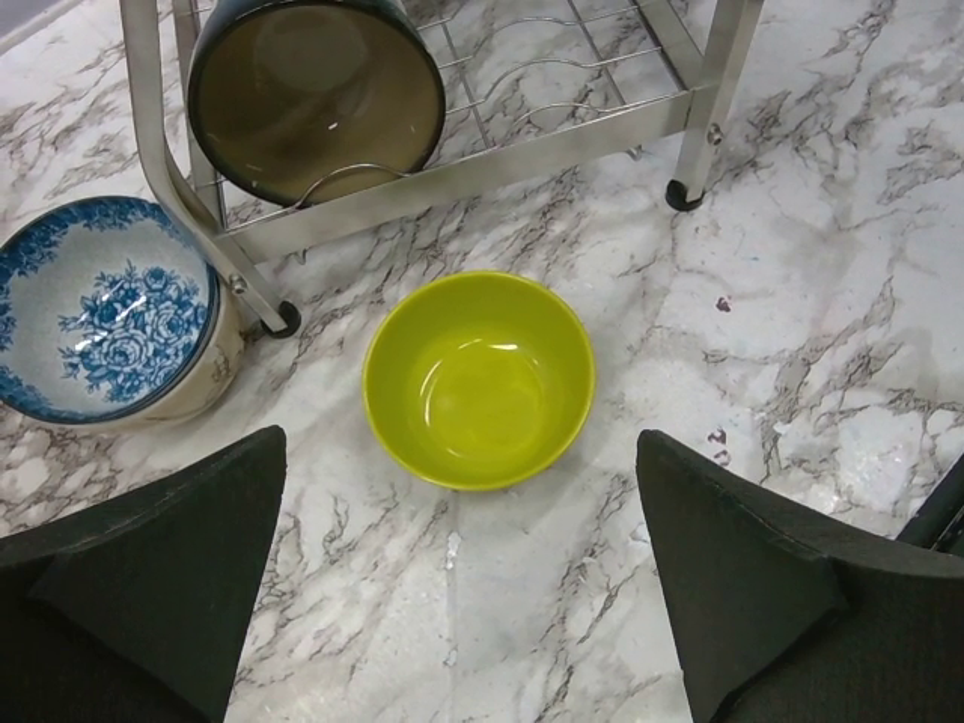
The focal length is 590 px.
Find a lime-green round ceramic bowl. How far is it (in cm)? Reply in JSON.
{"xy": [479, 368], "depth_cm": 33.2}
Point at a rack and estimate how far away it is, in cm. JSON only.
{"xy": [690, 104], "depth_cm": 31.3}
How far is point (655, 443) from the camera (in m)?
0.135
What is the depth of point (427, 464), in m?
0.295
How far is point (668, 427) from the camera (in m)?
0.320
